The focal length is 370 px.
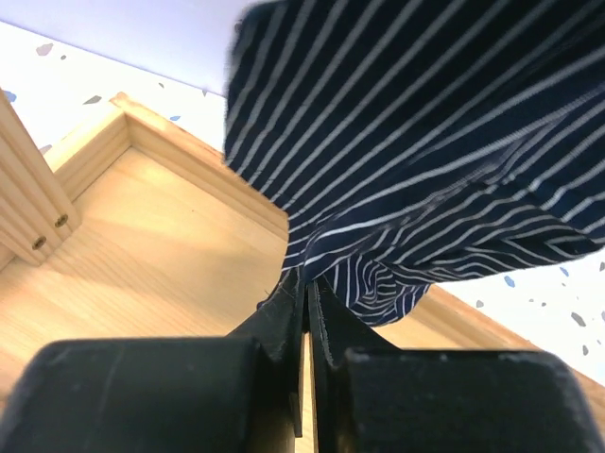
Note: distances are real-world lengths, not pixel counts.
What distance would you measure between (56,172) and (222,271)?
0.139 metres

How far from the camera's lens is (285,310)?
97mm

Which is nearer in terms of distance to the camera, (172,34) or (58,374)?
(58,374)

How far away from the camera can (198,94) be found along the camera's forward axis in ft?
1.255

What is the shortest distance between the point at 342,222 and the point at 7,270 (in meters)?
0.274

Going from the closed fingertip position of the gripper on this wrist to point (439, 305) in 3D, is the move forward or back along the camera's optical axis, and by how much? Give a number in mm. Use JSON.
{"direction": "forward", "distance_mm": 163}

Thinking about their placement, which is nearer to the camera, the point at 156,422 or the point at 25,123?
the point at 156,422

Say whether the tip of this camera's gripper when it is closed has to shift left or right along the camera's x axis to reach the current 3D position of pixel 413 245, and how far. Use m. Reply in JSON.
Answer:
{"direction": "right", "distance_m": 0.039}

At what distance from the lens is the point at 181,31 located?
1.090 ft

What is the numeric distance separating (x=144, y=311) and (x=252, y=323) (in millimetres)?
227

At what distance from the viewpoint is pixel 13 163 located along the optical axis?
196 millimetres

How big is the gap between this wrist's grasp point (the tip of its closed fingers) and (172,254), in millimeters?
192

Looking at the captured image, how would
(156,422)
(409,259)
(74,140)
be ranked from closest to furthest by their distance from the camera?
(156,422) < (409,259) < (74,140)

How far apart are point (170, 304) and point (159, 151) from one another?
0.426 ft

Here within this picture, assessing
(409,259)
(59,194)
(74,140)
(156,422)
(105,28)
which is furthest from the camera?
(105,28)

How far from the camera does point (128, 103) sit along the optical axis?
29.4cm

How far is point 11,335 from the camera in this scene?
0.252 metres

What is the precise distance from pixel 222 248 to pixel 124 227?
81 millimetres

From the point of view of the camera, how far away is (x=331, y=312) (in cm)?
9.6

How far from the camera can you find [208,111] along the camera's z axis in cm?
37.8

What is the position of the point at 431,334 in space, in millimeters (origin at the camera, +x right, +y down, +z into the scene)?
(112, 95, 343)

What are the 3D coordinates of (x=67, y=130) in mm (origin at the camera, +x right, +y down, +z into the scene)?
(-215, -90, 326)

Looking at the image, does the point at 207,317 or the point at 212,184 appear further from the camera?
the point at 212,184

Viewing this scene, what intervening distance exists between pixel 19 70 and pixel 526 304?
0.551m

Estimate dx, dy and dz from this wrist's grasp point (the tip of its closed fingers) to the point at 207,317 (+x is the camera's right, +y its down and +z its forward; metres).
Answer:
(-0.080, 0.050, 0.145)

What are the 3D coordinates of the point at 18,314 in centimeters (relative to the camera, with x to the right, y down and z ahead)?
(-20.5, 5.8, 25.8)

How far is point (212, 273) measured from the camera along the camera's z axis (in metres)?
0.309
